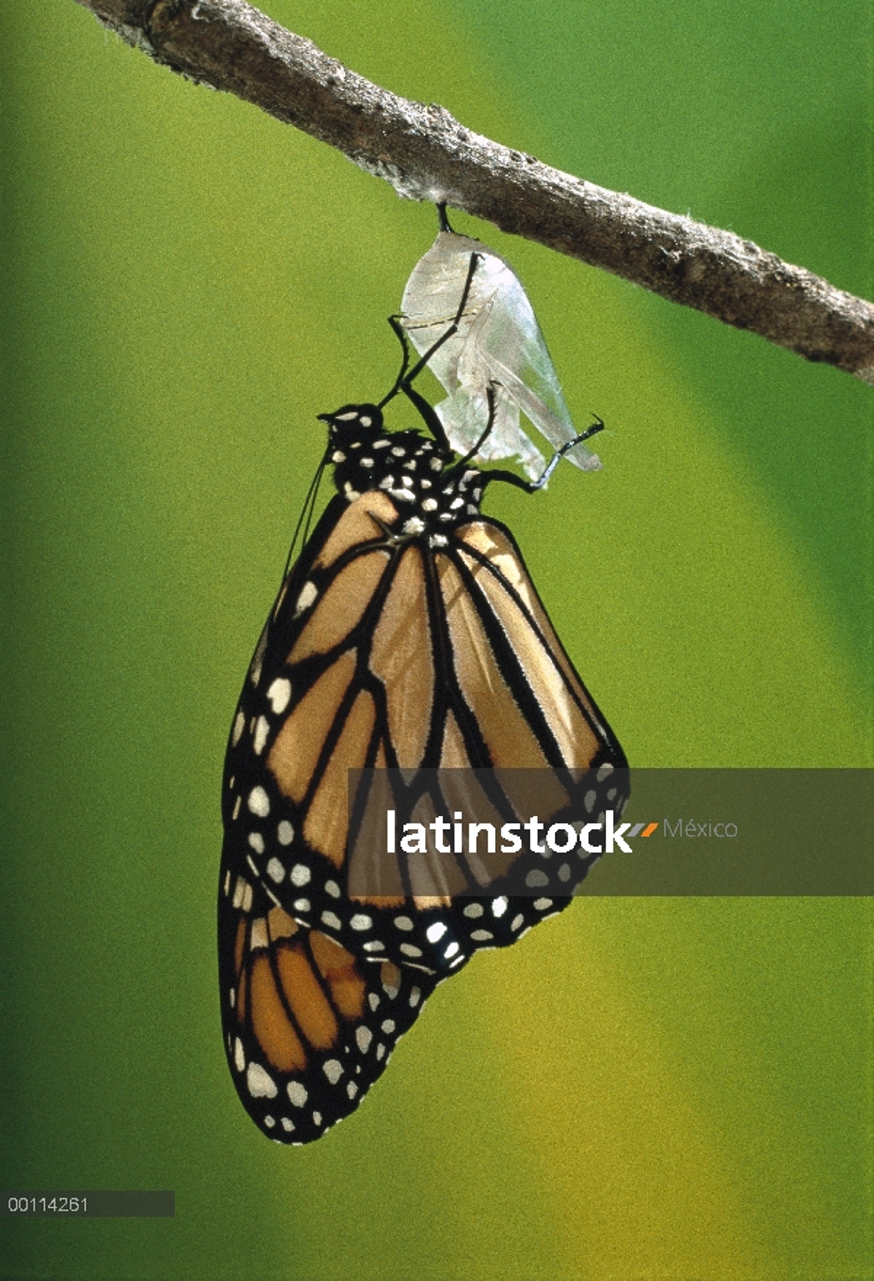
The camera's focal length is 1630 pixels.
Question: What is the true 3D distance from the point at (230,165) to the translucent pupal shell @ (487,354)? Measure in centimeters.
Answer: 3.3cm

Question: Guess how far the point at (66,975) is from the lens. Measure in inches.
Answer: 5.7in

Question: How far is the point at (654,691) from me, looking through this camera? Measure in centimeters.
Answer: 14.3cm

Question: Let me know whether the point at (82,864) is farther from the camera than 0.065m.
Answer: Yes

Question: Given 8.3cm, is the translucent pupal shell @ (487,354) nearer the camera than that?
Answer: No

